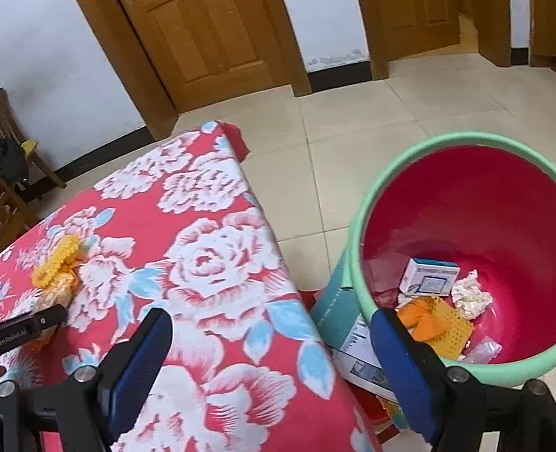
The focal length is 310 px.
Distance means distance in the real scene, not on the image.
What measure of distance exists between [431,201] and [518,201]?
0.111 meters

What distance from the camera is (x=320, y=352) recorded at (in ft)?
0.587

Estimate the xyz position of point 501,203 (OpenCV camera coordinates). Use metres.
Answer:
(0.268, -0.028, 0.299)

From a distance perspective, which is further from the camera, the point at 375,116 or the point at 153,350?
the point at 375,116

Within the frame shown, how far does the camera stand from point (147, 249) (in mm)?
290

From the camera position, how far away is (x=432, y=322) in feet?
1.145

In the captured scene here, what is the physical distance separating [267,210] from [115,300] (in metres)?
0.860

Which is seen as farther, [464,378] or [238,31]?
[238,31]

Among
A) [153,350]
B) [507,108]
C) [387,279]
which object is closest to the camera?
[153,350]

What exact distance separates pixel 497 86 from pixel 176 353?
72.75 inches

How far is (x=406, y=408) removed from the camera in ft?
0.246

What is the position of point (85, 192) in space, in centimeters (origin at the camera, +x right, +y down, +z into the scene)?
(-30.9, -5.5, 42.8)

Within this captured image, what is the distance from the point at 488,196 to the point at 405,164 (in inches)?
4.89

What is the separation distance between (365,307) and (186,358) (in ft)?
0.454

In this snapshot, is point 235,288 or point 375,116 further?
point 375,116

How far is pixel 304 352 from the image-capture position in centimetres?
18.1

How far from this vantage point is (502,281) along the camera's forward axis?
0.368 meters

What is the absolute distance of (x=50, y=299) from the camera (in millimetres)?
255

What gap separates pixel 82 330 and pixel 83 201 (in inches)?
9.81

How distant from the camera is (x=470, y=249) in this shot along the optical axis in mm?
391

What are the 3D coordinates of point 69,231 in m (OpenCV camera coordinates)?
(-0.299, 0.007, 0.372)

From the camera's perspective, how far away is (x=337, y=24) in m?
1.303

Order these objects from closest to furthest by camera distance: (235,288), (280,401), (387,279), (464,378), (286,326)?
(464,378) < (280,401) < (286,326) < (235,288) < (387,279)
